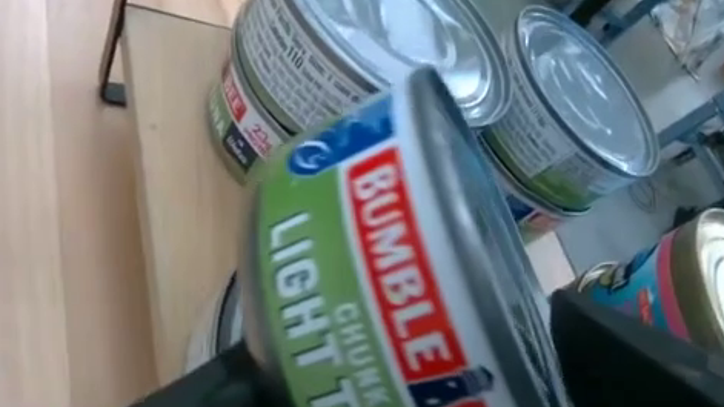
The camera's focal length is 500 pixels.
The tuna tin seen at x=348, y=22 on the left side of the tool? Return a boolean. True
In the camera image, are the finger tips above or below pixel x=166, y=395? Above
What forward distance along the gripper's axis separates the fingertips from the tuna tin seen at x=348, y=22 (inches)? 2
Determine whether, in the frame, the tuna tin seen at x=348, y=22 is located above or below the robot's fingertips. Above
